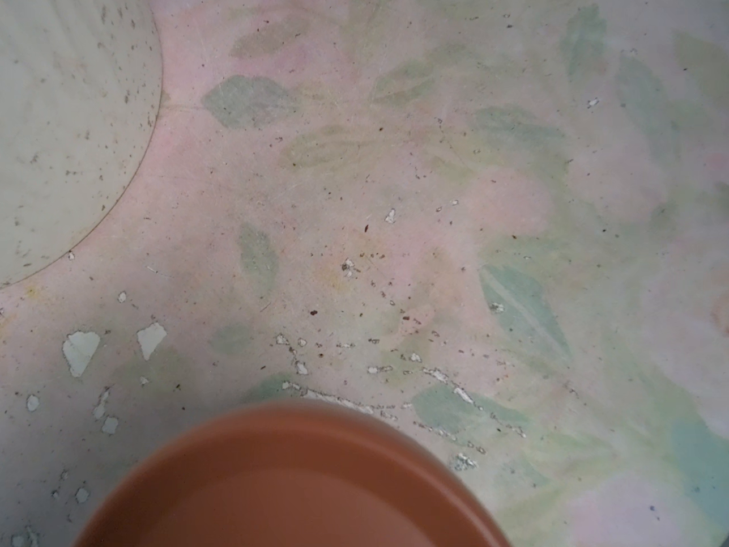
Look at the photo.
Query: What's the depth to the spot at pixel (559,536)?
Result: 16.2cm
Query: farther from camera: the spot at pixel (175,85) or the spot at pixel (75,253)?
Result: The spot at pixel (175,85)
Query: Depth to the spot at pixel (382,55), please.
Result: 21.5cm
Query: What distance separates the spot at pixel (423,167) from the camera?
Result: 20.0cm
